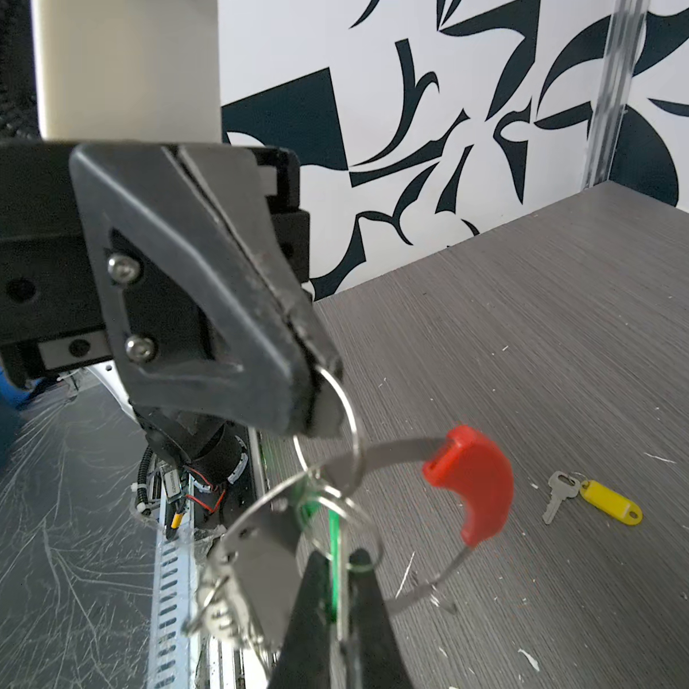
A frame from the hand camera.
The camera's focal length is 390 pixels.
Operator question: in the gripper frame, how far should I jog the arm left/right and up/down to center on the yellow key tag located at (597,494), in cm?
Right: 24.1 cm; down: 18.1 cm.
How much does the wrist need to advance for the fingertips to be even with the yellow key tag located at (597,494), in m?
0.193 m.
